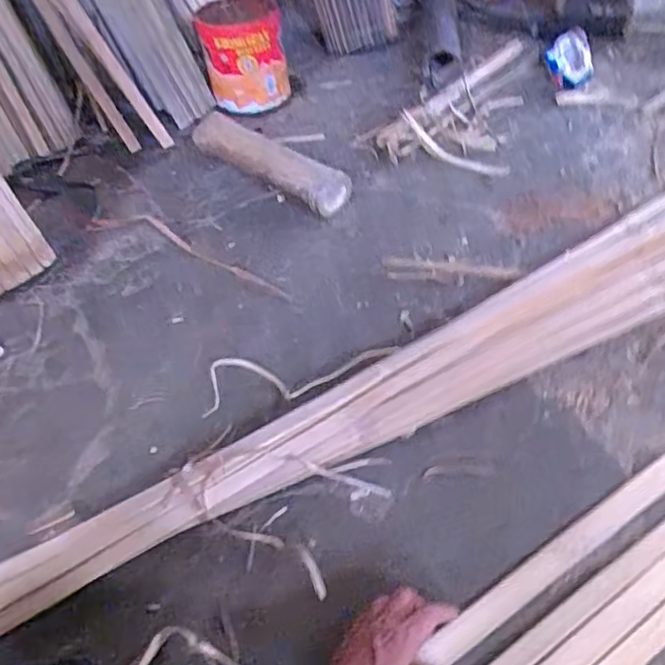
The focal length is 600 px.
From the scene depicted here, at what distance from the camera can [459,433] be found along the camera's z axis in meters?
0.644

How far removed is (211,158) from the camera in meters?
1.056

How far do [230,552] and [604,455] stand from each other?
1.331 ft

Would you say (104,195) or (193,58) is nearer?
(104,195)

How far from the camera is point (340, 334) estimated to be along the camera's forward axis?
0.763m

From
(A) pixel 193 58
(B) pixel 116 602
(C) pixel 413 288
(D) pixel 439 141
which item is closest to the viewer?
(B) pixel 116 602

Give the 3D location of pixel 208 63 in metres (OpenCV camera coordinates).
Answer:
(-0.241, -0.529, 1.261)

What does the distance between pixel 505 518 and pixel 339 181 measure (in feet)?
1.907

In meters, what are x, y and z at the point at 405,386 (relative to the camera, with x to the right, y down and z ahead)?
(0.084, 0.062, 0.685)

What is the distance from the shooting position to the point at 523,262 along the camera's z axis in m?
0.820

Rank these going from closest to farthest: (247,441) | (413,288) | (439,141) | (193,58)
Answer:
(247,441) < (413,288) < (439,141) < (193,58)

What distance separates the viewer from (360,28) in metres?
1.205

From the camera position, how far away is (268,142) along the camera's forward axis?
3.438 feet

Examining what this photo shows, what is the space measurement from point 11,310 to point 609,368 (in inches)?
31.14

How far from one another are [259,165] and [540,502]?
2.305 ft

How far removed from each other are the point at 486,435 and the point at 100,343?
51.9cm

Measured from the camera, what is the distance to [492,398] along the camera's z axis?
669 millimetres

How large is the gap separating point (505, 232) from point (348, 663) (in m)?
0.629

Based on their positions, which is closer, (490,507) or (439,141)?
(490,507)

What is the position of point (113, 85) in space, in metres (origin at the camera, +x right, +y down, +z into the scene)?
(-0.429, -0.485, 1.271)

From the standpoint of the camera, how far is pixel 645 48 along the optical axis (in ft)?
4.015

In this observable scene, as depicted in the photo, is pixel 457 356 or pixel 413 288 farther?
pixel 413 288

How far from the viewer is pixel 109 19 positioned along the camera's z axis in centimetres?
140.3
